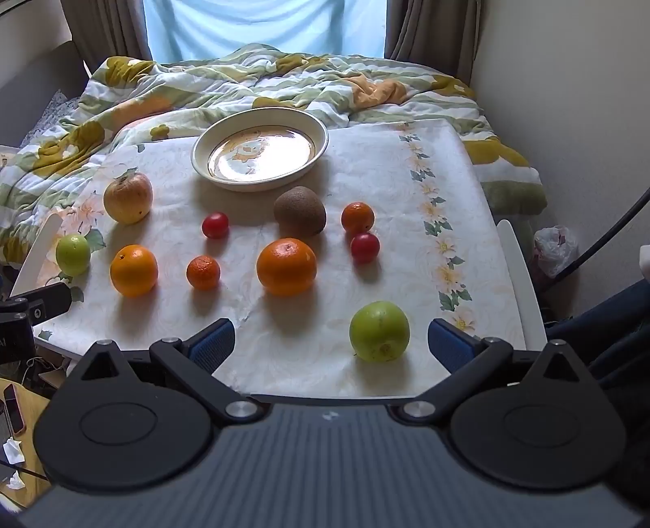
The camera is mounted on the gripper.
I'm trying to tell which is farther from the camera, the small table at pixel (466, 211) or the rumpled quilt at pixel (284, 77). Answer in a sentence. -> Comparing the small table with the rumpled quilt, the object at greater depth is the rumpled quilt.
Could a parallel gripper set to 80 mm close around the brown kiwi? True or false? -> True.
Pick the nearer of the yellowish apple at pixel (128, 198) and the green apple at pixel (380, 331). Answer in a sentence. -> Between the yellowish apple at pixel (128, 198) and the green apple at pixel (380, 331), the one that comes first in depth is the green apple.
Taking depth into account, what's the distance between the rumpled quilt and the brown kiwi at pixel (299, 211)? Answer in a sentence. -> Between the rumpled quilt and the brown kiwi, the distance is 979 mm.
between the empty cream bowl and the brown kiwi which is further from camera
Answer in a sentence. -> Of the empty cream bowl and the brown kiwi, the more remote from the camera is the empty cream bowl.
